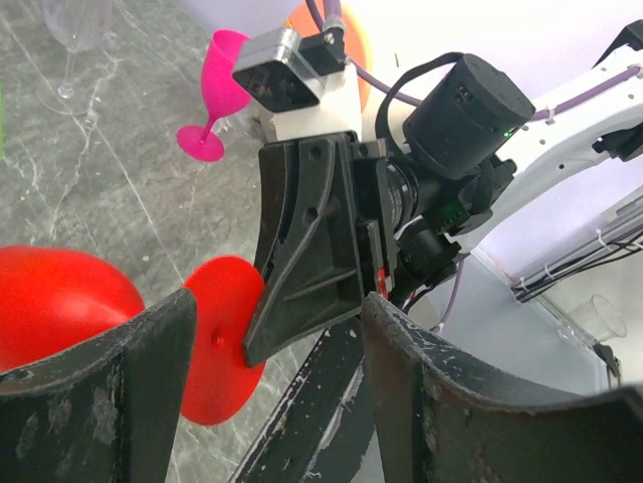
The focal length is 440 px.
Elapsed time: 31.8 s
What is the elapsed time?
31.8 s
In this picture, how far from the camera is the surface at (x=155, y=68)? (Unit: cm) No need to be exact. Return JSON.
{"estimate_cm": 70}
Which of the spot seen at (x=358, y=42) or the surface at (x=224, y=290) is the shorter distance from the camera? Return JSON.
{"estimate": "surface at (x=224, y=290)"}
Determine the distance from the spot seen at (x=358, y=42) to the surface at (x=35, y=90). (Unit: cm) No need to be exact. Return JSON.
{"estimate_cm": 43}
Which one's nearer, the surface at (x=272, y=335) or the surface at (x=35, y=90)? Return JSON.
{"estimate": "surface at (x=272, y=335)"}
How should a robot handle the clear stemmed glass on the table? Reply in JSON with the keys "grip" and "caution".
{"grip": "hold gently by the stem", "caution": "avoid squeezing hard or tipping it over, as it may break"}
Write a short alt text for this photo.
A robot arm's black gripper reaches a red object on a grey marbled table with stemmed glasses nearby.
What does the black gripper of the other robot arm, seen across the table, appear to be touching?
A flat, round red piece
